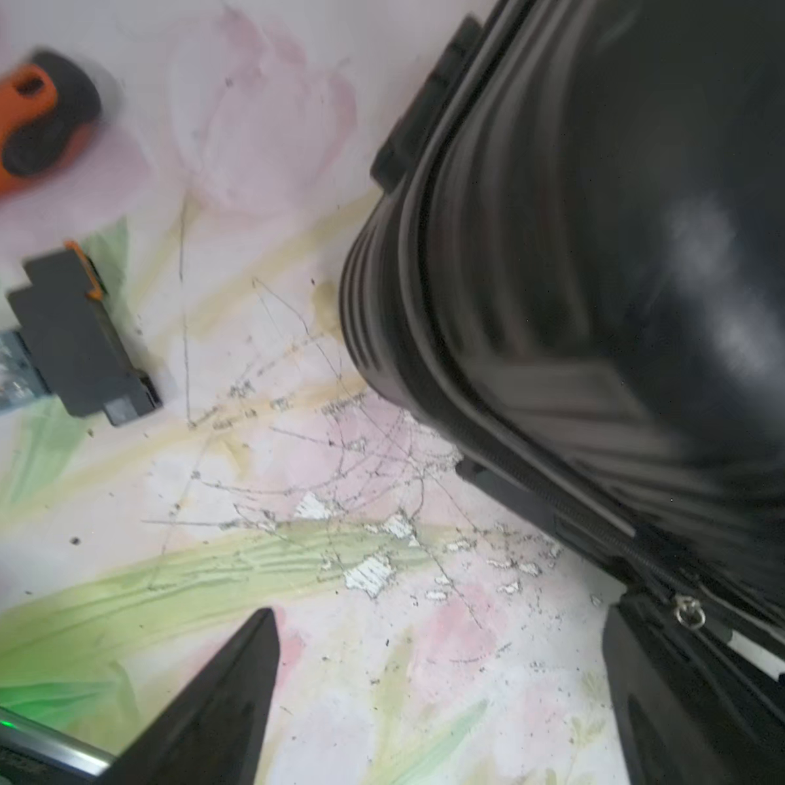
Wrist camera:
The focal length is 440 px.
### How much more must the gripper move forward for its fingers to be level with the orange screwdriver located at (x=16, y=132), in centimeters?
13.8 cm

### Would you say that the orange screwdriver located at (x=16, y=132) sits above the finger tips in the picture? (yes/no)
yes

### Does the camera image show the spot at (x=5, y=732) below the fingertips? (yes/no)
yes

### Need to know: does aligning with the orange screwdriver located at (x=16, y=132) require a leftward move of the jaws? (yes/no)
yes

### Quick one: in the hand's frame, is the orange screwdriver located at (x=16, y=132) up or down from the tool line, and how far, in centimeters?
up: 9.3 cm

